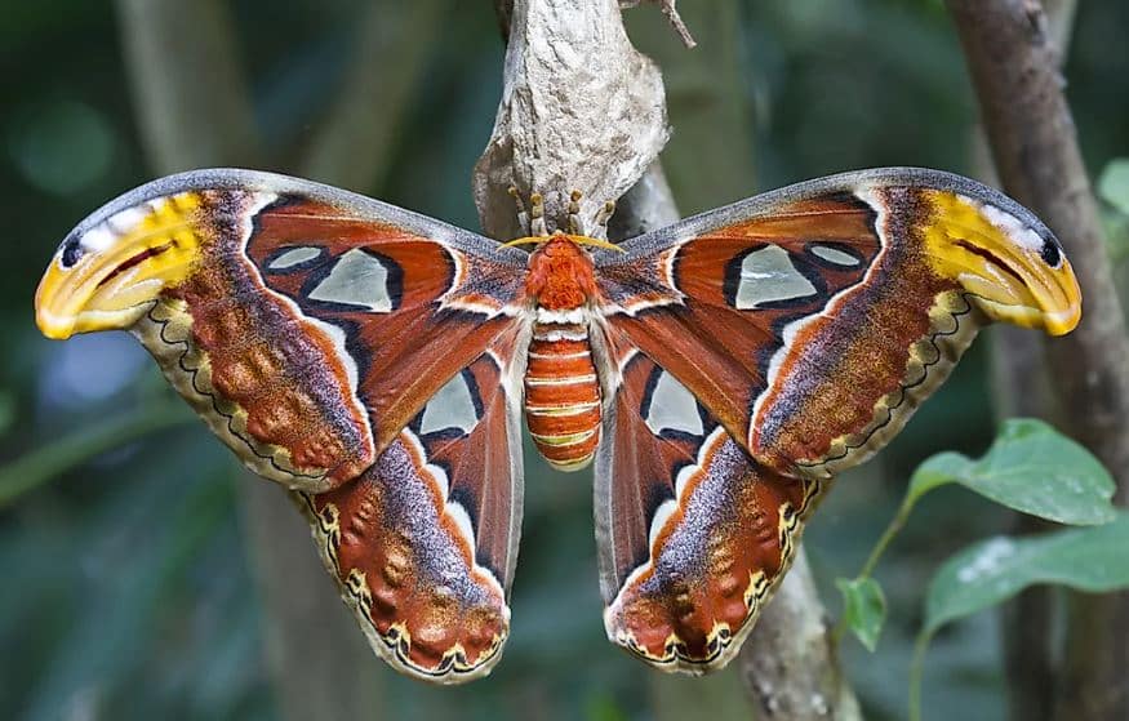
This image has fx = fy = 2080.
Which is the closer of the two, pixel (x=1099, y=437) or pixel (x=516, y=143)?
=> Pixel (x=516, y=143).
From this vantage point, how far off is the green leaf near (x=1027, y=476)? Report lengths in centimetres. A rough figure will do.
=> 47 cm.
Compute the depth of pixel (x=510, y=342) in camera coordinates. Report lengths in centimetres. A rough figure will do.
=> 46 cm.
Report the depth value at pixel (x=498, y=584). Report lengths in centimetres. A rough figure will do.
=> 46 cm.
